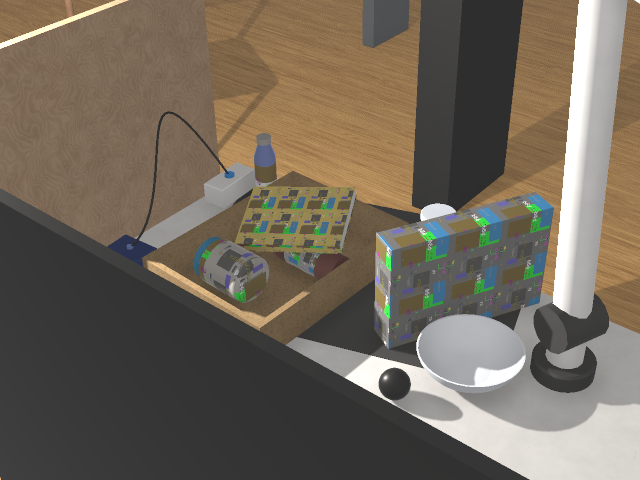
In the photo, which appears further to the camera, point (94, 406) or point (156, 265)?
point (156, 265)

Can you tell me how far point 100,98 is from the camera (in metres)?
1.791

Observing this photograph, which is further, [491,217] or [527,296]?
[527,296]

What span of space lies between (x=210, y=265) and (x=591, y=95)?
0.739m

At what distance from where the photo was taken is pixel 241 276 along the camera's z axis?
1.602 m

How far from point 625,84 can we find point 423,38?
1.600 metres

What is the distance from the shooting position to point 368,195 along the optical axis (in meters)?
3.460

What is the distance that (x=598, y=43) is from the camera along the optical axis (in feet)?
3.852

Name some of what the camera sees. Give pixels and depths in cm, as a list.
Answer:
- ball (394, 384): 142.1 cm
- jar (231, 269): 161.0 cm

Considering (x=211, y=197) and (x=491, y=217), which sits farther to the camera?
(x=211, y=197)

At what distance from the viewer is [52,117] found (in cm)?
171.7

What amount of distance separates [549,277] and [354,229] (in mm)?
1391

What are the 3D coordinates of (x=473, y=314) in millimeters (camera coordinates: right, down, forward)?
(267, 129, 1588)

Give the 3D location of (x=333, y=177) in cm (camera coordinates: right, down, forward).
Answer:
(5.3, -24.4, 357.3)

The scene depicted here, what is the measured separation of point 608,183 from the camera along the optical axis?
3.498m

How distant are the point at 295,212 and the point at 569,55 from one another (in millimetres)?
3162

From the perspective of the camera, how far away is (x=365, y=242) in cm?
180.3

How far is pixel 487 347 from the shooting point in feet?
5.024
